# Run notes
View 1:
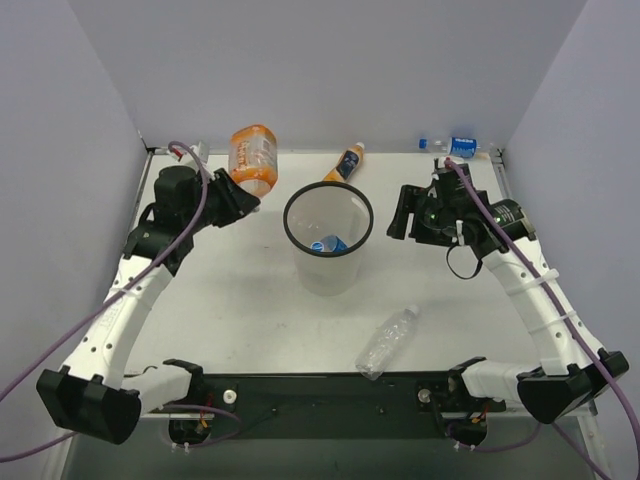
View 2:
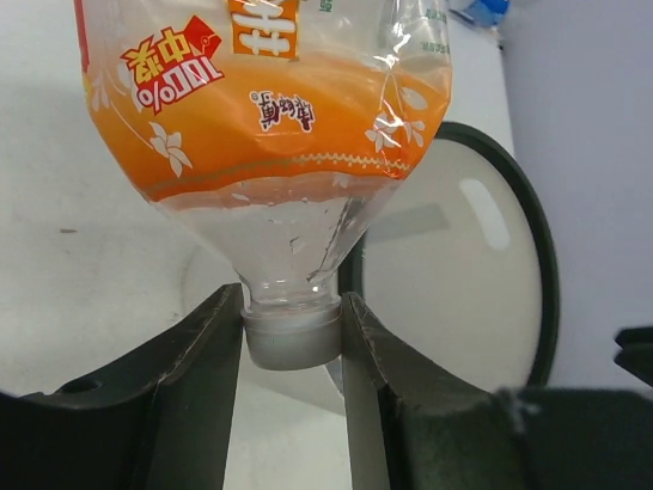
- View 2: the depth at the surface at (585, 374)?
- Its depth is about 31.6 in.
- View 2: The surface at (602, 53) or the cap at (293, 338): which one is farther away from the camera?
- The surface at (602, 53) is the more distant one.
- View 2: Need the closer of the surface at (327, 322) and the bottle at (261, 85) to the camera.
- The bottle at (261, 85) is closest.
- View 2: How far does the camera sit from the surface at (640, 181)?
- I'd estimate 28.8 in.
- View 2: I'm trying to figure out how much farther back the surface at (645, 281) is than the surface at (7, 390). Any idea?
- I'd say 16.0 in.
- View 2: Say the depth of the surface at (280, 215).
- The surface at (280, 215) sits about 4.7 in away.
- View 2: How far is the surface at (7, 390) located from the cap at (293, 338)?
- Roughly 12.1 in in a straight line.
